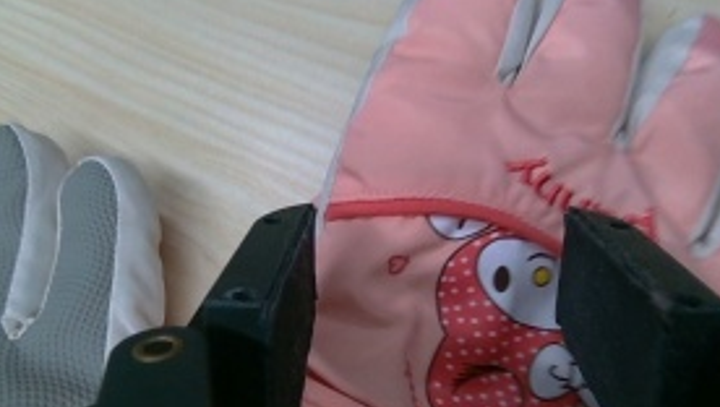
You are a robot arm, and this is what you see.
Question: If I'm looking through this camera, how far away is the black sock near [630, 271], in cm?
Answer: no black sock visible

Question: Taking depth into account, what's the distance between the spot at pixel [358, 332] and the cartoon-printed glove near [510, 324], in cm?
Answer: 2.9

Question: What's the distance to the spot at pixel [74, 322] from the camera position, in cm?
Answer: 13.9

